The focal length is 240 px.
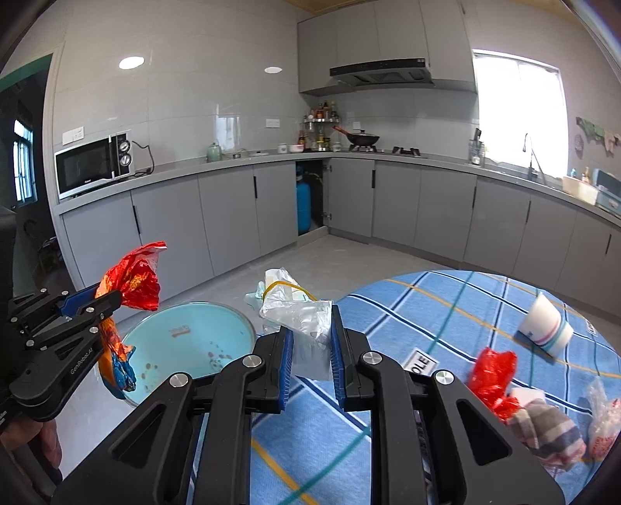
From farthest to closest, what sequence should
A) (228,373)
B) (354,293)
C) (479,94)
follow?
(479,94) → (354,293) → (228,373)

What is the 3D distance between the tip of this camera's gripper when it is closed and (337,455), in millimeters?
128

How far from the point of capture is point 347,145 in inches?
86.30

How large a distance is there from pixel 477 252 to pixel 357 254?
97.0cm

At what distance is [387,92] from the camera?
1.913 m

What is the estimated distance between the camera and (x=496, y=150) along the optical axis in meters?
1.458

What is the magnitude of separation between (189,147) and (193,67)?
702mm

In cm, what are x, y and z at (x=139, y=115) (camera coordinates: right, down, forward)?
(-118.2, -98.0, 116.8)

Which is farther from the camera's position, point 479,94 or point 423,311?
point 479,94

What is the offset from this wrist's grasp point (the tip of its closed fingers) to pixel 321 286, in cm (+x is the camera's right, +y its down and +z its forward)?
(8.9, 16.3, 137.9)

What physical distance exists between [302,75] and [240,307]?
2365 mm

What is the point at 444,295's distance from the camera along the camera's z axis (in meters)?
0.339

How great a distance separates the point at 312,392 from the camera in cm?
20.3

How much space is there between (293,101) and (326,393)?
104.29 inches

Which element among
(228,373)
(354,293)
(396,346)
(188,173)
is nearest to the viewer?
(228,373)

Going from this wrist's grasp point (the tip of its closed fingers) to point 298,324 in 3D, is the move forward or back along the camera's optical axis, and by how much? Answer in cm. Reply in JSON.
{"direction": "back", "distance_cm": 2.4}

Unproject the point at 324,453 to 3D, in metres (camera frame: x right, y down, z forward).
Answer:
(0.014, 0.160, 0.144)

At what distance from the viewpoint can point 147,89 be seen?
111.8cm

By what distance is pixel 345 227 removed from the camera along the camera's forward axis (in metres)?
2.173

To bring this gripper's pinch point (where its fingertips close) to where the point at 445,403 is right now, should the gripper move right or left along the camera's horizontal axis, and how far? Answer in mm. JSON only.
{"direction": "right", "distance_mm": 37}

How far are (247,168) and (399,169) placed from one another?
43.52 inches

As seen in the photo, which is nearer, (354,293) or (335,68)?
(354,293)

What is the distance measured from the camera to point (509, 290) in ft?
1.068

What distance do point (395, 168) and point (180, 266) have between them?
162.9 cm

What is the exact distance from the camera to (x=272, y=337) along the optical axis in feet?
0.312

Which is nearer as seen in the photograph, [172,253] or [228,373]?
[228,373]

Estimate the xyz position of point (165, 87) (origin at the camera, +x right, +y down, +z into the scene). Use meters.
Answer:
(-1.048, -1.235, 1.218)
